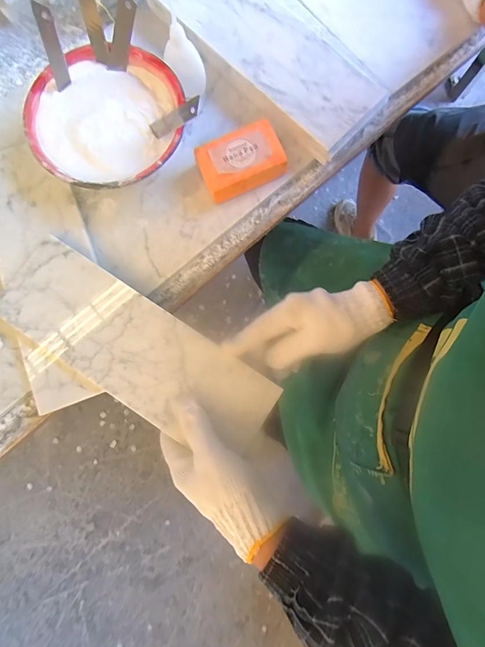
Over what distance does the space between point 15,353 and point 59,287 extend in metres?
0.087

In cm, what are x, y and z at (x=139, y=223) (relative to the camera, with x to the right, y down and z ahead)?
(-11.8, -11.6, 40.0)

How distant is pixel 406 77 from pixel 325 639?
58.5cm

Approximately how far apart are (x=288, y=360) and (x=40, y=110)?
0.370 m

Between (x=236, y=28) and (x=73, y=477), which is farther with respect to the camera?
(x=73, y=477)

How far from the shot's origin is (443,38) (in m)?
0.424

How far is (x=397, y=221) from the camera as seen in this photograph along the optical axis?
4.020 ft

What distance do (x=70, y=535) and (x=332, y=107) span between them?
132.4 cm

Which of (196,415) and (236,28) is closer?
(196,415)

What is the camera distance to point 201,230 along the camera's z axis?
1.307 ft

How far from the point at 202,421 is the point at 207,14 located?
1.505 feet

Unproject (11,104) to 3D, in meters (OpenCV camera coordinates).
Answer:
(-0.281, -0.266, 0.425)

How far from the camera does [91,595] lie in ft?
3.514

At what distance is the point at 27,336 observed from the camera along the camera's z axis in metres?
0.368

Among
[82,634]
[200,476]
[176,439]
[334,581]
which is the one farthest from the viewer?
[82,634]

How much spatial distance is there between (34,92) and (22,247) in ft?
0.534

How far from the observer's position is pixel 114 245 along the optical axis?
39.7 cm

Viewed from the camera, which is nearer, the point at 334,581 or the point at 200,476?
the point at 334,581

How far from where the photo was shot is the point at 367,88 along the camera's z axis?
0.385 meters

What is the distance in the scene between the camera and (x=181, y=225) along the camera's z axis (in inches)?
15.72

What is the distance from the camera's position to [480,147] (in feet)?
1.622

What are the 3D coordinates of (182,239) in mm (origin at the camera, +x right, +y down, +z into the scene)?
(-68, -97, 398)

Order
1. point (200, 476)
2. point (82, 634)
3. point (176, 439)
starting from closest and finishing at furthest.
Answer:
1. point (200, 476)
2. point (176, 439)
3. point (82, 634)
